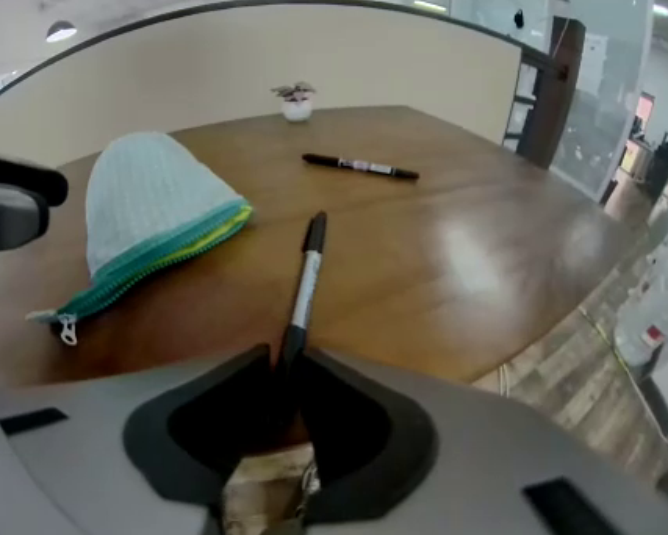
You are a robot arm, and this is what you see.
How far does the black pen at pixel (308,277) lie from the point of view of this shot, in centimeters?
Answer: 15.1 cm
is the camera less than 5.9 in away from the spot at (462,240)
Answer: no
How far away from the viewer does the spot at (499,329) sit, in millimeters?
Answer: 136 mm
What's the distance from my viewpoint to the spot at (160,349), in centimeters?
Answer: 11.2 cm
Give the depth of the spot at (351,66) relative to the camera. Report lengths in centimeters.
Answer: 45.8 cm
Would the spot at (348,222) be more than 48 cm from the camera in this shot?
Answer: no
